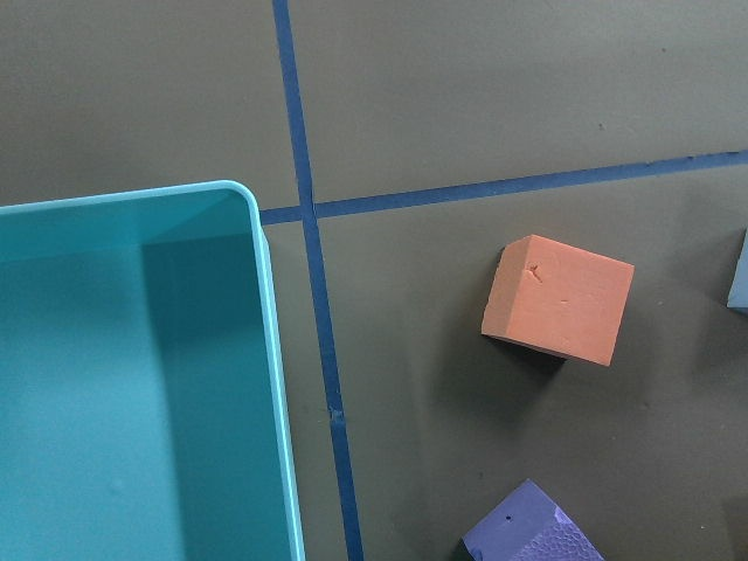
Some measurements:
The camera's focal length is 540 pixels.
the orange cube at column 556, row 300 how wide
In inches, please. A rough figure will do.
3 in

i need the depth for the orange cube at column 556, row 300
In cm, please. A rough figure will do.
31 cm

